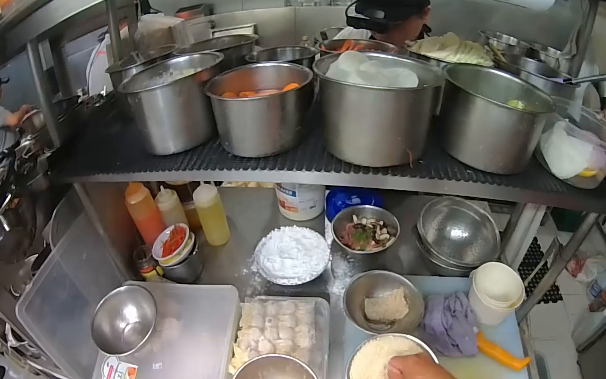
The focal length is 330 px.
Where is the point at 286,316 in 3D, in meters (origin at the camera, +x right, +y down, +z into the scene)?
(-0.039, 0.247, 0.610)

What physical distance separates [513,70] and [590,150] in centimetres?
19.2

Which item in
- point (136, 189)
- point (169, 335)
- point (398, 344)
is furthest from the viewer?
point (136, 189)

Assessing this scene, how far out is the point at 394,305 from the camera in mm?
615

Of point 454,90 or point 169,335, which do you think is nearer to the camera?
point 454,90

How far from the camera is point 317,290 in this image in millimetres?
739

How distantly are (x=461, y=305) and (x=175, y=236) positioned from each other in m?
0.683

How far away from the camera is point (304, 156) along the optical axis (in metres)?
0.410

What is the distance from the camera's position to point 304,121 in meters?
0.428

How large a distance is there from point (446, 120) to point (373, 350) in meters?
0.370

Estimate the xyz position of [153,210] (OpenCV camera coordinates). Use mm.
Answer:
(-392, 42, 785)

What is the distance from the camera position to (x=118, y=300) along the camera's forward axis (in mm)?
549

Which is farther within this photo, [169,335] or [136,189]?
[136,189]

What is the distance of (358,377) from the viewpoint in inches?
17.26

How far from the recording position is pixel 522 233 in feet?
2.288

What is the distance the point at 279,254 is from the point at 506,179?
1.790ft

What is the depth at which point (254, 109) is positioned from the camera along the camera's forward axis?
387 millimetres

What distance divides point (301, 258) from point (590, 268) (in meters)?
1.974

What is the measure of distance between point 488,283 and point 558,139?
1.300 ft

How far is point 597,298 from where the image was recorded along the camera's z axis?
4.162 ft

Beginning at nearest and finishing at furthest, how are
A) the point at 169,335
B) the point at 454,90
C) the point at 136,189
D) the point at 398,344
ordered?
the point at 454,90 < the point at 398,344 < the point at 169,335 < the point at 136,189

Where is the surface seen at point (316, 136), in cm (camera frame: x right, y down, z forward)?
(1.7, -7.2, 44.2)
